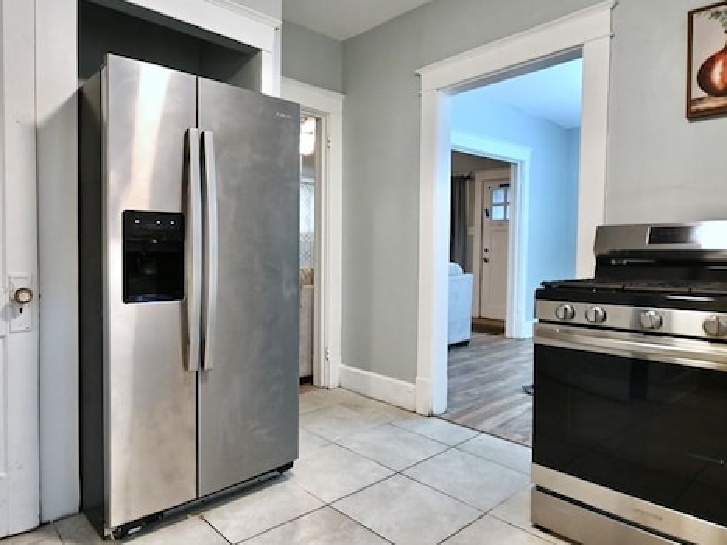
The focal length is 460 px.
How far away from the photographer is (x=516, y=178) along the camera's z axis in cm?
577

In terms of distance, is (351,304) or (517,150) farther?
(517,150)

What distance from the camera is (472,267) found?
7814 millimetres

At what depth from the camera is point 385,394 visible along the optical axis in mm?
3378

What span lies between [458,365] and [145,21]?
12.4 feet

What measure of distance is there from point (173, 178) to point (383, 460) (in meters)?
1.73

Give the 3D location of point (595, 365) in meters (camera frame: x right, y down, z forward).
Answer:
(0.80, 0.32, 1.72)

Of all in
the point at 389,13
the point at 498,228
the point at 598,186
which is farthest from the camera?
the point at 498,228

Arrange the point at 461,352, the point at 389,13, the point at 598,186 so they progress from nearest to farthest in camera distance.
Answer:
the point at 598,186 → the point at 389,13 → the point at 461,352

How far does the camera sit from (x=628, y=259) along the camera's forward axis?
2.14 metres

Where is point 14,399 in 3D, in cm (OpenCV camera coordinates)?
(-131, 48, 160)

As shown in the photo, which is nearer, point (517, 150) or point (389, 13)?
point (389, 13)

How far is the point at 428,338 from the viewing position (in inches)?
123

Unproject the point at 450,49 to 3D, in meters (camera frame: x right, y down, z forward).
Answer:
(0.52, -1.38, 2.92)

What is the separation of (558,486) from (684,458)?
16.7 inches

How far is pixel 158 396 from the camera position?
1670 mm

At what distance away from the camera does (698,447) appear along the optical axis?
1554 millimetres

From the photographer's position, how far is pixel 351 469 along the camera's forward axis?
7.59 ft

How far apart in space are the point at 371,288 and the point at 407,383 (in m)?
0.72

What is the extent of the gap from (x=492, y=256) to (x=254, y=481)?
6050 millimetres

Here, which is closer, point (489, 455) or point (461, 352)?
point (489, 455)

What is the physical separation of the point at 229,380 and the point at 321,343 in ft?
5.83

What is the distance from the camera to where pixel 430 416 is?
3.12 m
